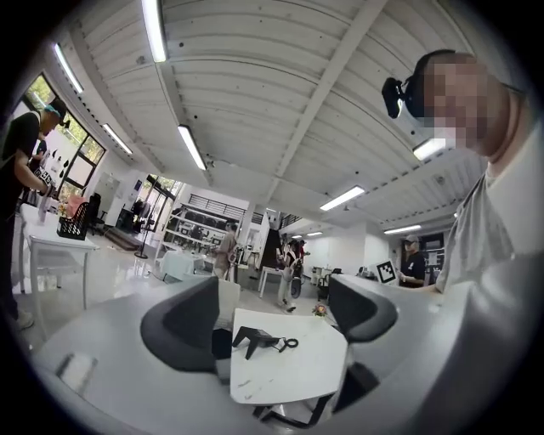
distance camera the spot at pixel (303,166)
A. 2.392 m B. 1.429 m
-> A. 2.392 m
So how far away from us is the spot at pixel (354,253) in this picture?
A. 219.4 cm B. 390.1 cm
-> B. 390.1 cm
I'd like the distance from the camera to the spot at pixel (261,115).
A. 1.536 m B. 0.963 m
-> A. 1.536 m
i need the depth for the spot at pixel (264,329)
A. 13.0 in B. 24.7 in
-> B. 24.7 in
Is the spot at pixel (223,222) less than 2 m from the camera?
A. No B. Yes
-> A. No
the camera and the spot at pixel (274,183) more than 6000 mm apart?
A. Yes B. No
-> B. No
